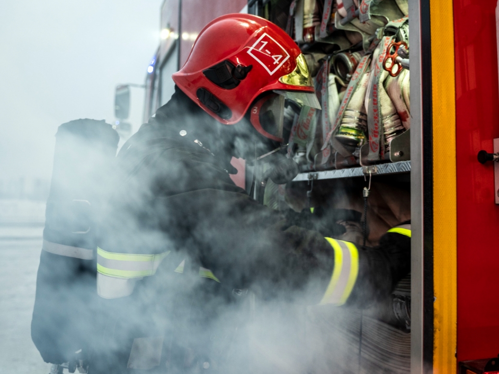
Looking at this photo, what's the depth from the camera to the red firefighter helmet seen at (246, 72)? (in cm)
roughly 131.7 cm
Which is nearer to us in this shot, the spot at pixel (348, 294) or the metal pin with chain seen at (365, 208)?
the spot at pixel (348, 294)
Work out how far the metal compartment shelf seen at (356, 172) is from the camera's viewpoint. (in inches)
roughly 52.7 in
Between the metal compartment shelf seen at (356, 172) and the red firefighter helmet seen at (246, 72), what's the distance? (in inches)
roughly 14.4 in
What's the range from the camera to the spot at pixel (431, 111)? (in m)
roughly 0.913 m
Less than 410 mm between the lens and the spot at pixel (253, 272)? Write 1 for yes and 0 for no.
0
